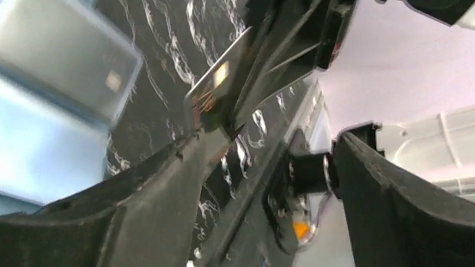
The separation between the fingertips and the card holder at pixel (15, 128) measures 134 millimetres.
